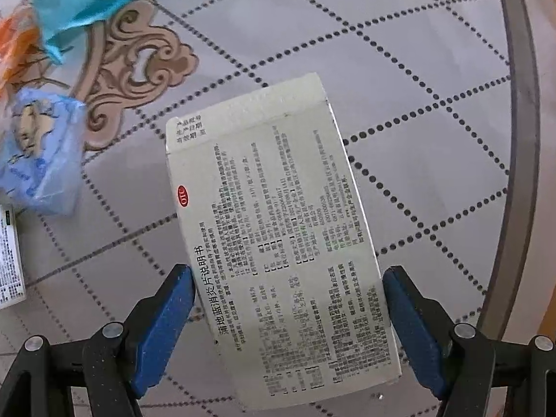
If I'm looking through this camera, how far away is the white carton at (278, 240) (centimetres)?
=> It's 11.1 cm away.
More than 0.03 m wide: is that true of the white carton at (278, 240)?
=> Yes.
